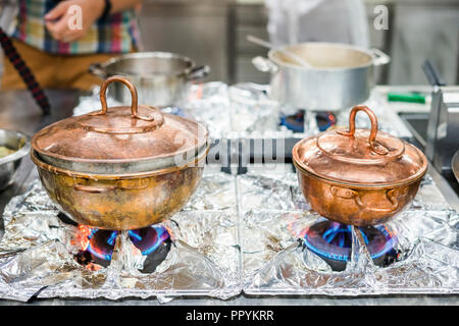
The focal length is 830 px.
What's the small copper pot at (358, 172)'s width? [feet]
0.8 feet
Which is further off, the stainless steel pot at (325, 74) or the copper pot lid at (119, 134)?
the stainless steel pot
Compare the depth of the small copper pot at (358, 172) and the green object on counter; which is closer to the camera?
the small copper pot
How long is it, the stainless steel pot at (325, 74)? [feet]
1.1 feet
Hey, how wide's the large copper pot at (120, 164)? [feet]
1.0 feet
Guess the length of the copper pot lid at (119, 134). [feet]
1.1 feet
